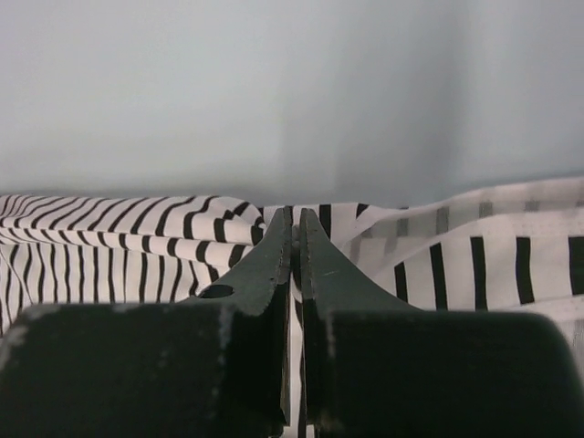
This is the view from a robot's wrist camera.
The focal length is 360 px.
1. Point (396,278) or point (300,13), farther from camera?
I think point (300,13).
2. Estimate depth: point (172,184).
Roughly 25.7 cm.
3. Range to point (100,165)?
That's 29.4 cm.
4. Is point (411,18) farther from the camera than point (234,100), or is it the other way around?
It would be point (234,100).
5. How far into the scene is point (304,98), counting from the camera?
21.7 cm, roughly.
